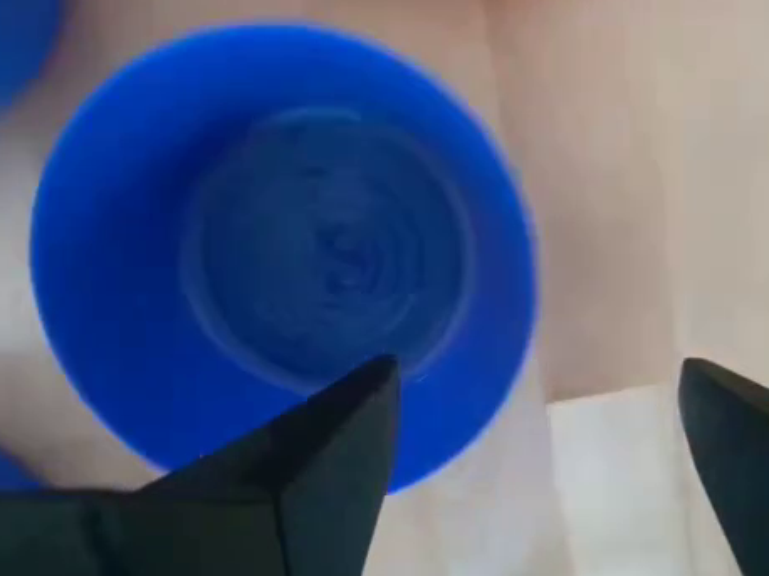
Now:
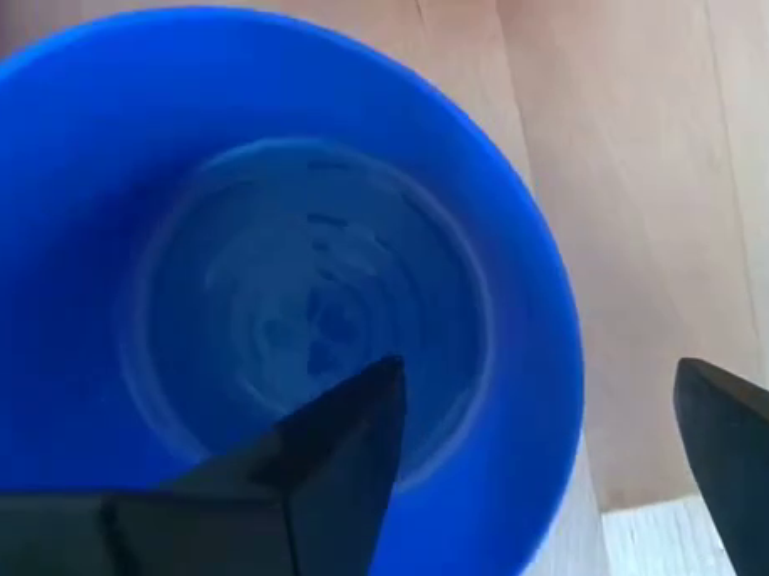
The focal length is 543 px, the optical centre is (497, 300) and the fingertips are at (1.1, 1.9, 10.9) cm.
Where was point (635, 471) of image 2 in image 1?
[575, 370]
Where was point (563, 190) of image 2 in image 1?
[529, 152]
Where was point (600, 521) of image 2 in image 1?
[545, 409]
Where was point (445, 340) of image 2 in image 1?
[435, 269]
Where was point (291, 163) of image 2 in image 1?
[317, 128]
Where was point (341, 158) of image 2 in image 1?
[358, 125]
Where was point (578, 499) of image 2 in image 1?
[526, 391]
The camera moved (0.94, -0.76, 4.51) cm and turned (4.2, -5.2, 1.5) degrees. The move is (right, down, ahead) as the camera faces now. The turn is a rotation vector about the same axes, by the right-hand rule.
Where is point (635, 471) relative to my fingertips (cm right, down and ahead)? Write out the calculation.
In image 1: (575, 370)
Lens distortion: small
Without the rotation = (575, 370) rotated by (-4.2, 5.2, -1.5) degrees = (630, 410)
Disparity in y = 410 - 471 = -61 px
Pixels from centre = 410 - 300 = 110 px
Depth = (focal length * move down - pixels from centre * move ahead) / disparity = (543 * (-0.76) - 110 * 4.51) / (-61) = (-412.68 - 496.1) / (-61) = -908.78 / (-61) = 14.9 cm
Right of the camera = (x - centre x) * depth / focal length = (635 - 497) * 14.9 / 543 = 3.8 cm
Down from the camera = (y - centre y) * depth / focal length = (471 - 300) * 14.9 / 543 = 4.7 cm
From the fingertips = (right, down, depth) - fingertips = (3.8, 4.7, 14.9) - (1.1, 1.9, 10.9) = (2.7, 2.8, 4.0) cm
Between the fingers? no
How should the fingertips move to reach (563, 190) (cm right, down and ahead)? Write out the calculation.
In image 1: (529, 152)
Lens distortion: small, but there's too little parallax to triangulate reliably
Estimated depth ~ 14.6 cm
Right of the camera = (x - centre x) * depth / focal length = (563 - 497) * 14.6 / 543 = 1.8 cm
Down from the camera = (y - centre y) * depth / focal length = (190 - 300) * 14.6 / 543 = -3.0 cm
From the fingertips = (right, down, depth) - fingertips = (1.8, -3.0, 14.6) - (1.1, 1.9, 10.9) = (0.7, -4.9, 3.7) cm
Between the fingers? no
